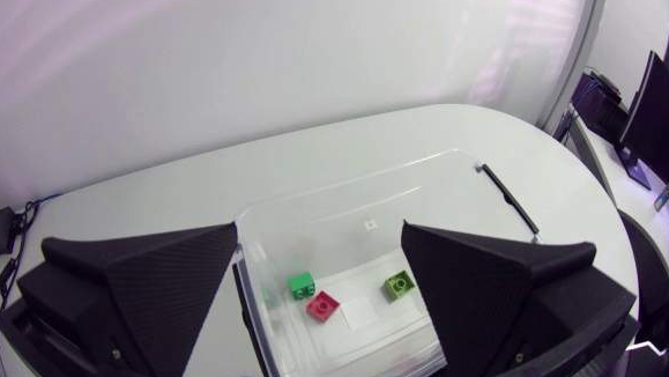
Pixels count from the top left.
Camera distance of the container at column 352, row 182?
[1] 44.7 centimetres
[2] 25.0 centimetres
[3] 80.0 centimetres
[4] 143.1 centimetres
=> 2
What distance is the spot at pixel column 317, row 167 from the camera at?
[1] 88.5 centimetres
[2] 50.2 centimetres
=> 2
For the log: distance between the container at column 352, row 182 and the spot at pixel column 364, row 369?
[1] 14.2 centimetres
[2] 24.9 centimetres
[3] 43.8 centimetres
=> 2
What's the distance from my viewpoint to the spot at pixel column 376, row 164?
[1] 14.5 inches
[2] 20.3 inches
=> 2
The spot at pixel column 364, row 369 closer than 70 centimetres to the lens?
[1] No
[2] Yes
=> 2
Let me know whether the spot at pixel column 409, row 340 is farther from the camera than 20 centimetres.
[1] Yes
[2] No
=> 1
